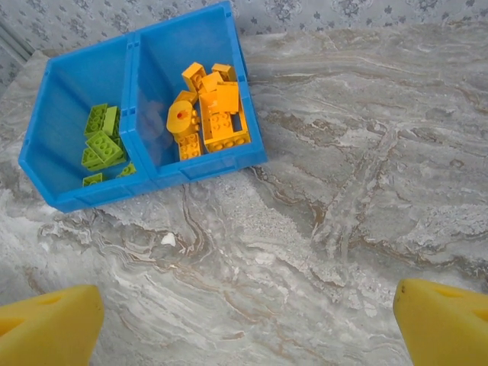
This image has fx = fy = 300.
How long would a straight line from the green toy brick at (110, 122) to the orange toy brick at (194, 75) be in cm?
15.7 centimeters.

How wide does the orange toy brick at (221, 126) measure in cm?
3.2 centimeters.

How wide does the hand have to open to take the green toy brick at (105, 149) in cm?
3.4 centimeters.

